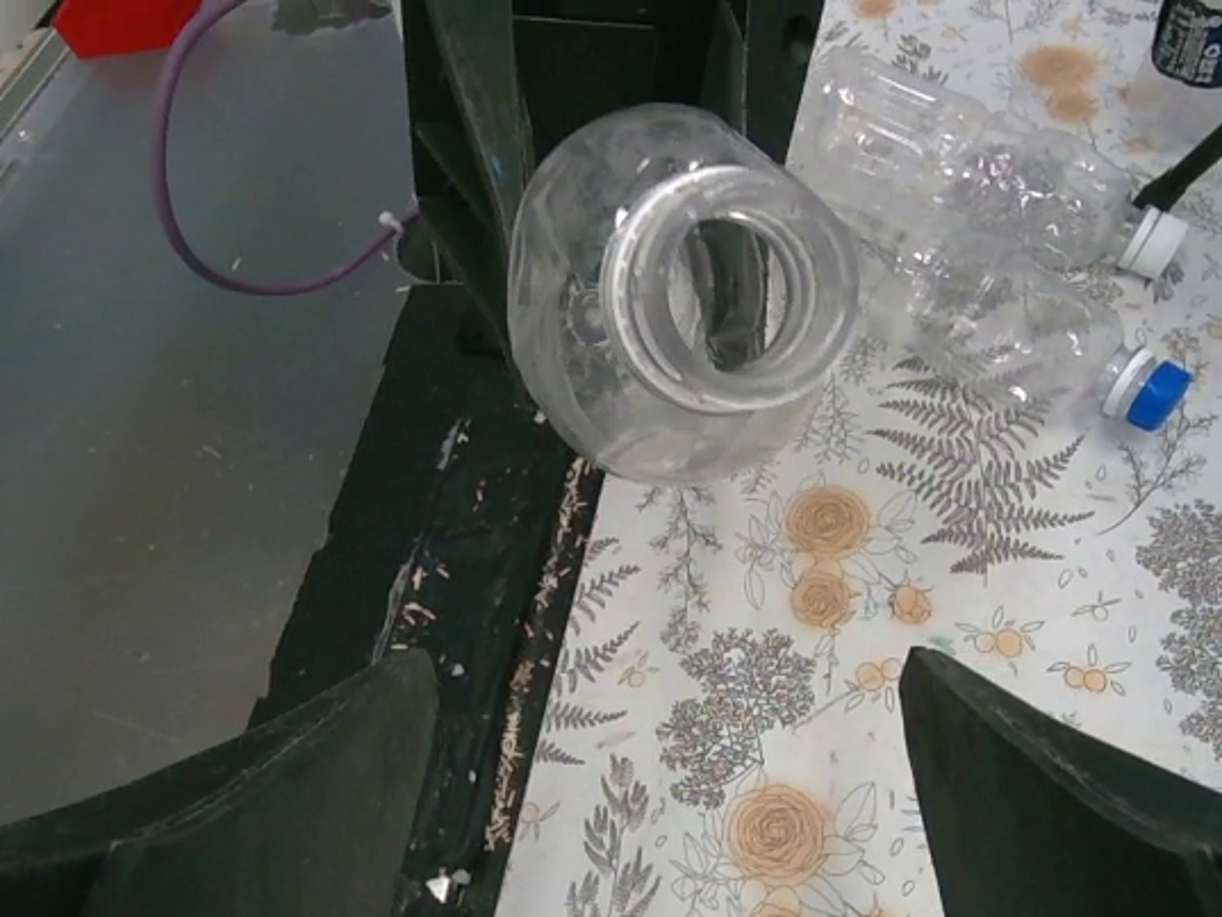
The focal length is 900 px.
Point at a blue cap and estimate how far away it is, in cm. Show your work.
Position in the image: (1168, 381)
Edge pixels: (1136, 427), (1181, 367)
Span in pixels = √((1181 − 1136)² + (427 − 367)²) = 75 px
Physical span ≈ 3.1 cm
Depth = focal length × physical span ÷ span in pixels = 900 × 3.1 ÷ 75 = 37.2 cm
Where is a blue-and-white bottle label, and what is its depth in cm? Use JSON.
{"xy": [1204, 46], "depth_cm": 44.9}
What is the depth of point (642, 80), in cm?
22.5
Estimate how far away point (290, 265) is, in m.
0.579
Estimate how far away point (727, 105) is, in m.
0.202
